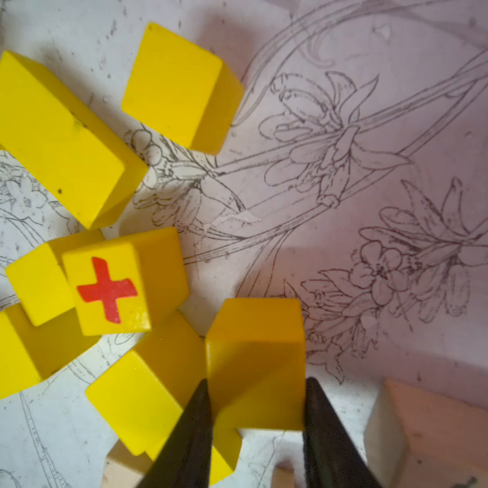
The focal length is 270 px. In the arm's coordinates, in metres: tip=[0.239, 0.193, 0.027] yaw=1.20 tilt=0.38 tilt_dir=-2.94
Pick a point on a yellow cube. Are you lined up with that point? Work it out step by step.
Yellow cube: at (253, 338)
Spot straight below the gripper: (258, 395)
Error right in the image ≈ 0.001 m
Error up in the image ≈ 0.025 m
Image right, in the arm's axes = (cos(yaw), sin(yaw)) = (cos(1.20), sin(1.20)) = (0.362, 0.932)
Image up, in the arm's axes = (-sin(yaw), cos(yaw)) = (-0.932, 0.362)
Move = error right × image right + error up × image up = 0.001 × (0.362, 0.932) + 0.025 × (-0.932, 0.362) = (-0.023, 0.010) m
Goal = tip + move = (0.239, 0.193) + (-0.023, 0.010) = (0.216, 0.203) m
Distance to move = √((-0.023)² + 0.010²) = 0.025 m
Lined up (within 0.02 m)? 0.025 ≥ 0.02, so no
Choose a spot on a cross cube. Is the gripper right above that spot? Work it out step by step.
Cross cube: at (109, 291)
Spot straight below the gripper: (258, 395)
Error right in the image ≈ -0.048 m
Error up in the image ≈ 0.035 m
Image right, in the arm's axes = (cos(yaw), sin(yaw)) = (cos(1.20), sin(1.20)) = (0.362, 0.932)
Image up, in the arm's axes = (-sin(yaw), cos(yaw)) = (-0.932, 0.362)
Move = error right × image right + error up × image up = -0.048 × (0.362, 0.932) + 0.035 × (-0.932, 0.362) = (-0.050, -0.032) m
Goal = tip + move = (0.239, 0.193) + (-0.050, -0.032) = (0.189, 0.161) m
Distance to move = √((-0.050)² + (-0.032)²) = 0.059 m
Lined up (within 0.02 m)? 0.059 ≥ 0.02, so no
